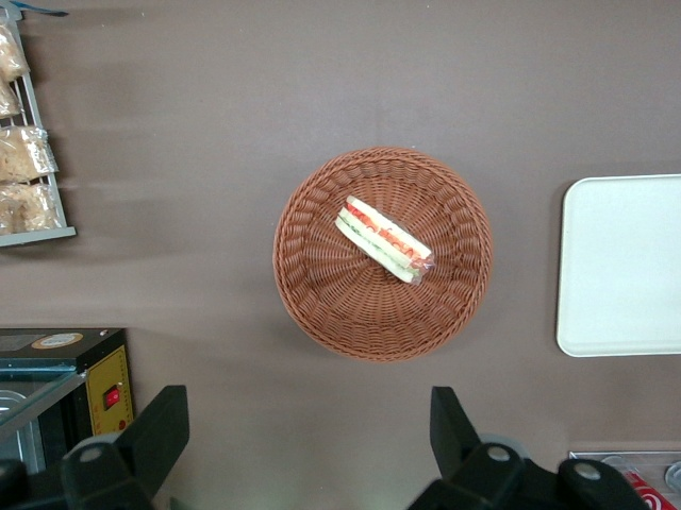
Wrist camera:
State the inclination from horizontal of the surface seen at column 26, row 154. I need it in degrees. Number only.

6

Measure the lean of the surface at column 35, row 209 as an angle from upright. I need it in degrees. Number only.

79

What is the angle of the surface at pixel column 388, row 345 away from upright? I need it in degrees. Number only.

33

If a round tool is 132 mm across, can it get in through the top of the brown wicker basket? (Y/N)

Y

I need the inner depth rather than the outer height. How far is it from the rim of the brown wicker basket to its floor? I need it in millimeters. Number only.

48

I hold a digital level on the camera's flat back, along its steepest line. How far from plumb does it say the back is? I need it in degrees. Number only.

80

